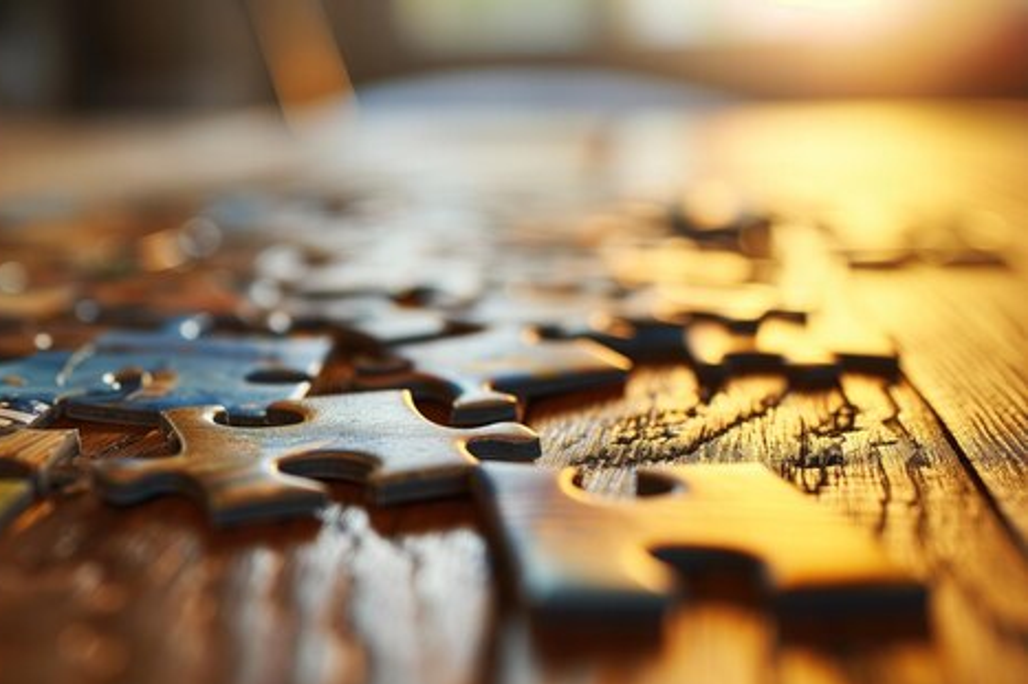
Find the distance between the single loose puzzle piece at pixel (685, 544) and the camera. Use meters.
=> Around 0.114m.
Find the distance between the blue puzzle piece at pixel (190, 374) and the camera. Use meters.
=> Around 0.151m.
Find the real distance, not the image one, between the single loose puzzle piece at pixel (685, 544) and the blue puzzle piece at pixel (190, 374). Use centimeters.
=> Best guess: 4.8cm.
